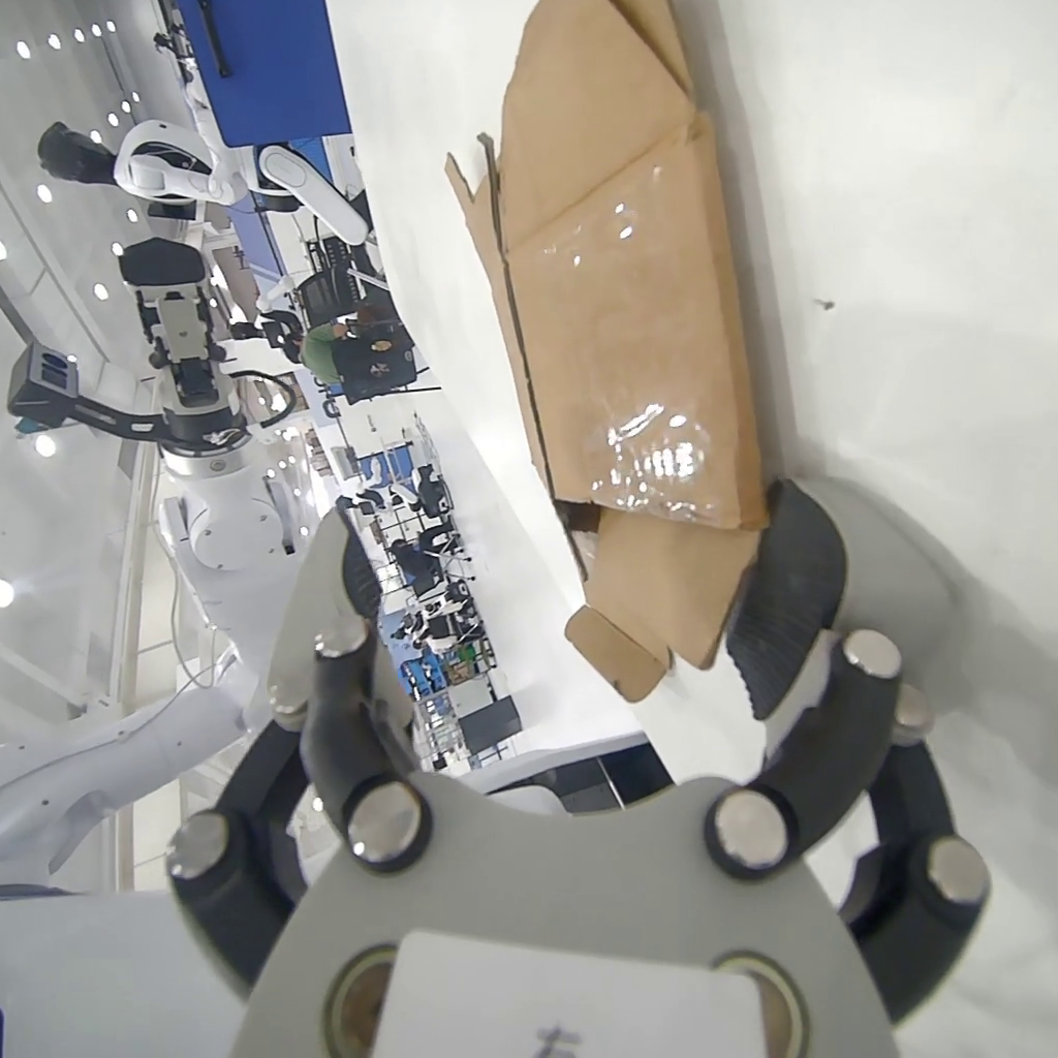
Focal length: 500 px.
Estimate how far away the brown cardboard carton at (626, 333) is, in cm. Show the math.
Actual size ≈ 15.6 cm
Edge pixels: (540, 1), (711, 659)
Apparent size = √((711 - 540)² + (659 - 1)²) = 680 px
Depth = focal length · actual size / apparent size = 500 · 15.6 / 680 = 11.5 cm
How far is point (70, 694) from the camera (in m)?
4.542
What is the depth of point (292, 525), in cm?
48.6
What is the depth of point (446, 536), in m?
6.233
